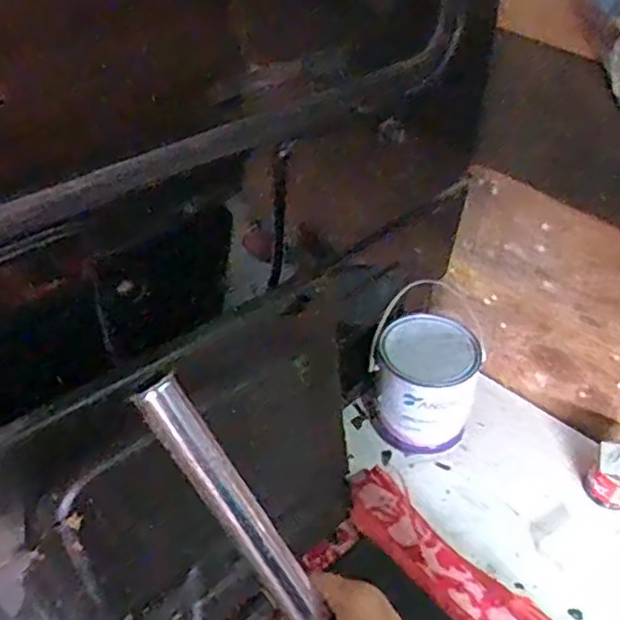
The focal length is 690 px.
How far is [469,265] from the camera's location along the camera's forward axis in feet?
3.393

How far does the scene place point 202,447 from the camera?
41.5cm

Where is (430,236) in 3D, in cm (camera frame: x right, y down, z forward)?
(18.8, -11.3, 104.7)

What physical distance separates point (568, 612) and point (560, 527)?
0.115 metres

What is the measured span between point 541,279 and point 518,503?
1.037 feet

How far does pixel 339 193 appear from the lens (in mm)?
1078

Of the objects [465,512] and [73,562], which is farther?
[465,512]

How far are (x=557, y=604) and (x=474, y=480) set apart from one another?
196 millimetres

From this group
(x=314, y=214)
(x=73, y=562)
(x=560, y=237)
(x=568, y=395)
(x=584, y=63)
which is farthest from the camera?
(x=314, y=214)

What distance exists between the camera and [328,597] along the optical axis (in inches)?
18.23

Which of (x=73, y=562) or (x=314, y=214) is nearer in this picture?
(x=73, y=562)

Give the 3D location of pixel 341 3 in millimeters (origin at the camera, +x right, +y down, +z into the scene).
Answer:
(44, -401, 896)

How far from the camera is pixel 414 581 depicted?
2.703 ft

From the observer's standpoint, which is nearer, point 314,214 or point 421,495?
point 421,495

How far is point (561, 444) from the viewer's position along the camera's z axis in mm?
1001

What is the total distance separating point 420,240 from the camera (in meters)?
1.064

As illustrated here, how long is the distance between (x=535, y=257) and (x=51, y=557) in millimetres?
697

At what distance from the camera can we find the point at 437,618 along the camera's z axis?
790 millimetres

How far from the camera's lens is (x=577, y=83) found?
0.798 meters

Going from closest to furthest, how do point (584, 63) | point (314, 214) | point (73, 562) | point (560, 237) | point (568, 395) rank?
point (73, 562), point (584, 63), point (560, 237), point (568, 395), point (314, 214)

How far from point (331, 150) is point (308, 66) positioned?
0.124 metres

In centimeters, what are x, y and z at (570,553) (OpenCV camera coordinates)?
(34.1, 31.8, 86.5)

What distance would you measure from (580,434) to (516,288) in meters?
0.244
